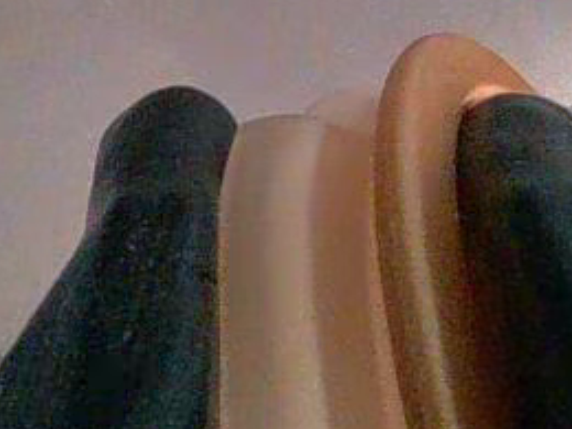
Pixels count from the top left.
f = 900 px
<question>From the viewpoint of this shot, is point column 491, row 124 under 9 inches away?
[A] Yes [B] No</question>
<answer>[A] Yes</answer>
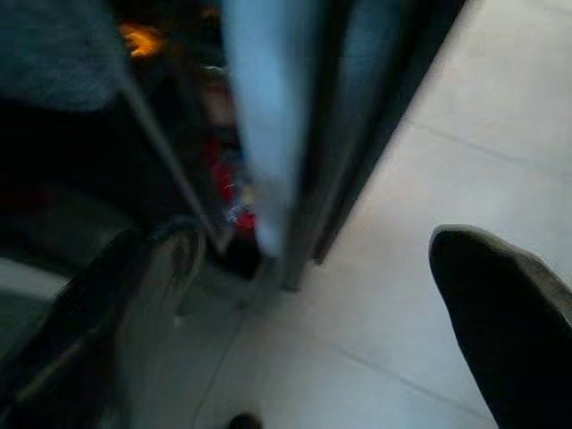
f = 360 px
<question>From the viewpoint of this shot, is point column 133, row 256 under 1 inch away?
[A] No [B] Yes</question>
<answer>[A] No</answer>
